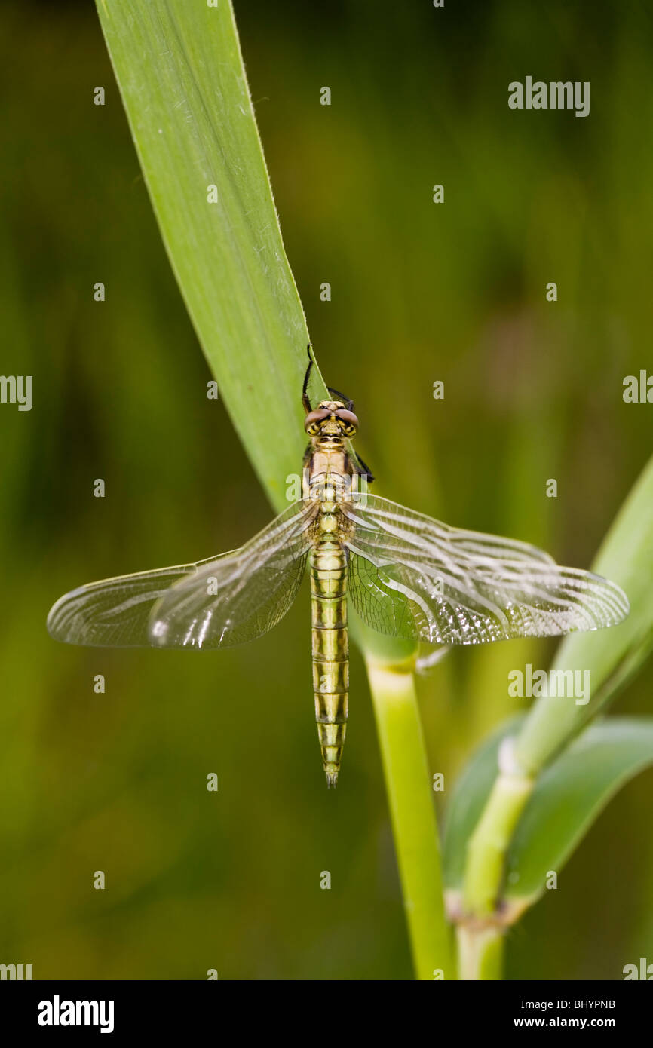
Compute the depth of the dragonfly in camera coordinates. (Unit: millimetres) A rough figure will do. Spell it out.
One hundred twenty-six millimetres.
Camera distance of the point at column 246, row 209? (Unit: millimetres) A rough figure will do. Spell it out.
Ninety-eight millimetres.
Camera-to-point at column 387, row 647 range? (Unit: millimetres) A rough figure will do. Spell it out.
One hundred eleven millimetres.
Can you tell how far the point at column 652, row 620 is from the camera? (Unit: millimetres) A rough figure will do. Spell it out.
One hundred eleven millimetres.
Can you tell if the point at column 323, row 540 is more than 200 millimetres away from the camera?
No.
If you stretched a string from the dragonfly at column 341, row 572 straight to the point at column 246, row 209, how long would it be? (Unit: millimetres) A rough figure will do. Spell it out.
Forty-eight millimetres.
